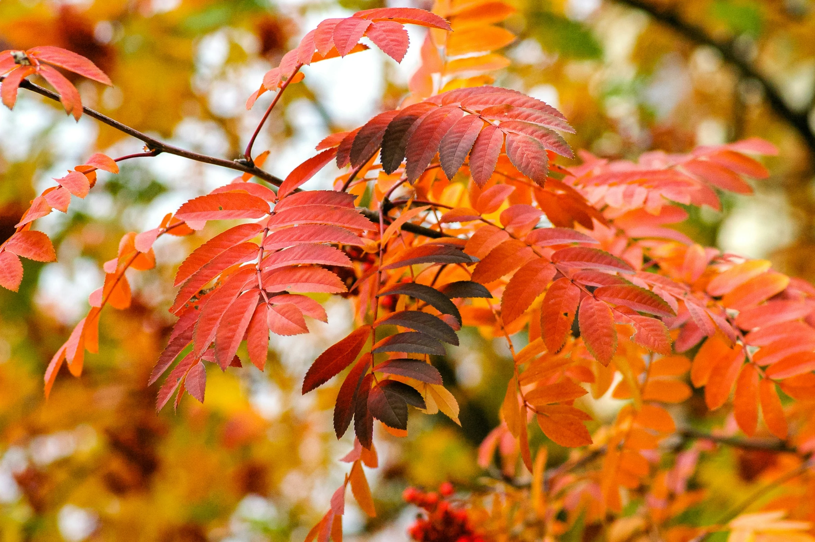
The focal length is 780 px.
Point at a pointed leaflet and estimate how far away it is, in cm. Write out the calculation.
Location: (320, 217)
Edges: (269, 218), (376, 227)
Size in pixels = sqrt((376 - 269)^2 + (227 - 218)^2) = 107 px
Physical size ≈ 4.6 cm
Distance = focal length * physical size / size in pixels = 780 * 4.6 / 107 = 33.5 cm
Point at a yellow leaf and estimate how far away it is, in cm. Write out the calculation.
Location: (362, 489)
Edges: (354, 461), (370, 516)
Size in pixels = sqrt((370 - 354)^2 + (516 - 461)^2) = 57 px
Physical size ≈ 2.8 cm
Distance = focal length * physical size / size in pixels = 780 * 2.8 / 57 = 38.3 cm
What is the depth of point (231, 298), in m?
0.321
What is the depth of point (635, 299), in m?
0.328
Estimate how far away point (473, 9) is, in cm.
47.7
